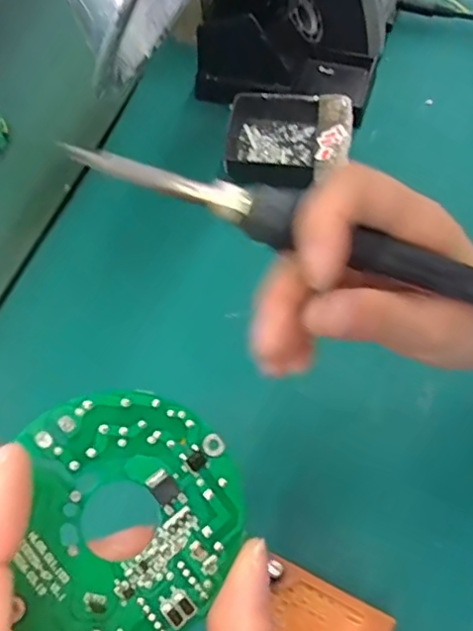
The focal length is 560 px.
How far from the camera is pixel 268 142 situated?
47.7cm

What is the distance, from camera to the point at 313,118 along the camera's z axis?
0.481 metres

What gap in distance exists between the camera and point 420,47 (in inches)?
20.94

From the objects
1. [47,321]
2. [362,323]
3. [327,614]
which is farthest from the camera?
[47,321]

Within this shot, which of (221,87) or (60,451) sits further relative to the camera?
(221,87)

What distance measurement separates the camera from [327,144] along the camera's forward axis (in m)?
0.433

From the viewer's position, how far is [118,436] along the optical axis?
14.8 cm

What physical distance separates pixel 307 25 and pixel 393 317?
1.162 ft

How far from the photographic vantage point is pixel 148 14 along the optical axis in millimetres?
393

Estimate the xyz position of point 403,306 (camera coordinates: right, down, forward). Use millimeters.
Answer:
(60, -3, 201)

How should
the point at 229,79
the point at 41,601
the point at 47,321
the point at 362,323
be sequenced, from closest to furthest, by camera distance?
the point at 41,601 < the point at 362,323 < the point at 47,321 < the point at 229,79

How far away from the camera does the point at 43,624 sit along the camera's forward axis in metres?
0.131

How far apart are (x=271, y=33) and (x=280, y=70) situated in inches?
1.22

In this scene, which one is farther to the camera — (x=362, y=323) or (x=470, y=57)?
(x=470, y=57)

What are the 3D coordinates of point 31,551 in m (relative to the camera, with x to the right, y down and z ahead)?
(-0.050, 0.057, 0.134)

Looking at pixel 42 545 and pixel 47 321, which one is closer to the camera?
pixel 42 545

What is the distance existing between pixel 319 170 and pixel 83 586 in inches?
14.15

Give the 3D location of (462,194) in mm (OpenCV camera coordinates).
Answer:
(215, -114, 534)

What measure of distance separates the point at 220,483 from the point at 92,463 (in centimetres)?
3.5

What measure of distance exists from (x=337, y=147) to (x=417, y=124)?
0.395 ft

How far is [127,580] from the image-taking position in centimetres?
13.9

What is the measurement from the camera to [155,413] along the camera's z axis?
15.2 centimetres

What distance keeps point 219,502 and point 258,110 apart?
406 mm
